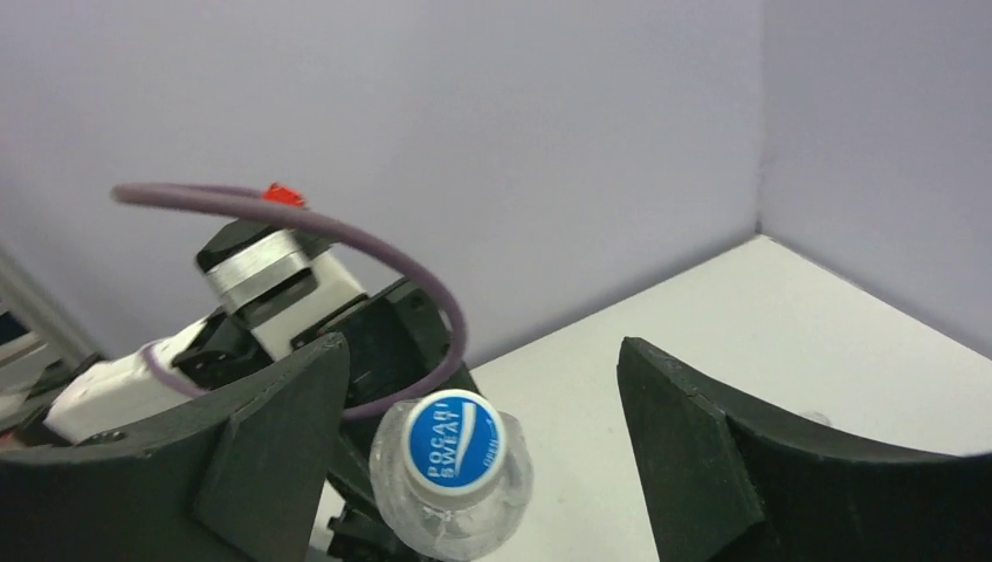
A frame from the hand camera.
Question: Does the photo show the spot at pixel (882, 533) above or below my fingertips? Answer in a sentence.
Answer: The spot at pixel (882, 533) appears below the fingertips in the photo.

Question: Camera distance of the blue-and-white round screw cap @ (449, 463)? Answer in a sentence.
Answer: The distance from the camera to the blue-and-white round screw cap @ (449, 463) is 176 mm.

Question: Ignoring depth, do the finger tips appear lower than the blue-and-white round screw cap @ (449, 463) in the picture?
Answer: No.

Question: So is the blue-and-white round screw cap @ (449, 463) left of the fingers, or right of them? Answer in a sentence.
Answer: To reach the blue-and-white round screw cap @ (449, 463), the hand has to go left.

